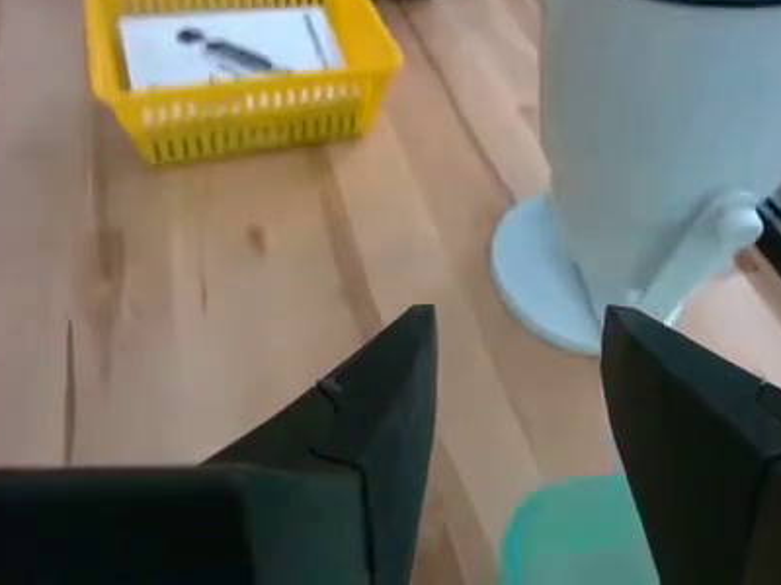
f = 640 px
### What move in the plane perpendicular to the gripper's axis makes the tool tip face the teal bin @ <576, 543> head-on in millimeters? A rough figure will do. Answer in JSON. Count right and up as positive.
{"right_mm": 31, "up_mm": -145}

### tool tip to the white card @ <198, 47>, distance please
(in millimeters) A rough figure will do. Answer in JSON.
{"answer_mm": 316}

### Looking at this frame, how far are the fingertips from the yellow bin @ <194, 123> in millimeters? A rough figure will do. Answer in JSON.
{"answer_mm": 272}

### Along the approach direction, how far must the gripper still advance to reach the teal bin @ <576, 543> in millimeters? A rough figure will do. Answer in JSON.
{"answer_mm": 92}

